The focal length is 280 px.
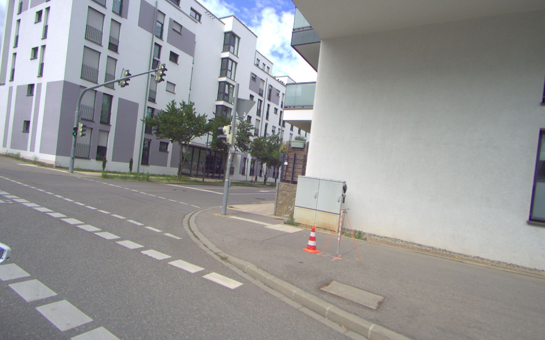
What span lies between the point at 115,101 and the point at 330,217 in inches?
863

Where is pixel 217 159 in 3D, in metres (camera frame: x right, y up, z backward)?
(-6.93, 2.18, -34.49)

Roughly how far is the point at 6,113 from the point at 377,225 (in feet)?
105

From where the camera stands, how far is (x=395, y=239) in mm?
8415

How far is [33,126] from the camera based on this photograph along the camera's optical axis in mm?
21886

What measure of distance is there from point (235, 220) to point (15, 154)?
25413mm

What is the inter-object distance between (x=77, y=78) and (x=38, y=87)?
4138 millimetres

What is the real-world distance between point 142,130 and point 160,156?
302cm

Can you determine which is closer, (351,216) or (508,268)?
(508,268)

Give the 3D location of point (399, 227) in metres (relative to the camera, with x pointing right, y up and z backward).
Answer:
(3.78, -1.46, -8.44)

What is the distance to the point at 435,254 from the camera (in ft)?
23.7

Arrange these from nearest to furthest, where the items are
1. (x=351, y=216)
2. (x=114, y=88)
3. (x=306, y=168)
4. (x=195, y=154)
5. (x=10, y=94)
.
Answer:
(x=351, y=216)
(x=306, y=168)
(x=114, y=88)
(x=10, y=94)
(x=195, y=154)

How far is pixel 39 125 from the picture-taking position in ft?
70.1

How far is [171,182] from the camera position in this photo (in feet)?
68.9

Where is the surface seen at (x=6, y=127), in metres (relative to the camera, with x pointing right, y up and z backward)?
(-23.49, 4.23, -24.61)

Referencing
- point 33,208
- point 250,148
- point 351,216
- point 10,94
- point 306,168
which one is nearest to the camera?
point 33,208

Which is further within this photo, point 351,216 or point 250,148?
point 250,148

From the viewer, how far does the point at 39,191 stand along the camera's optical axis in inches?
364

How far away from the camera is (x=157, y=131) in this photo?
883 inches

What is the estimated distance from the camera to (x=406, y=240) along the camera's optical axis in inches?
327

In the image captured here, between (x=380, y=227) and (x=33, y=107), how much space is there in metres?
27.0

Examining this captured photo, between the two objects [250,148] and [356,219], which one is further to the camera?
[250,148]

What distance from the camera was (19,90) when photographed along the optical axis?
77.6 ft
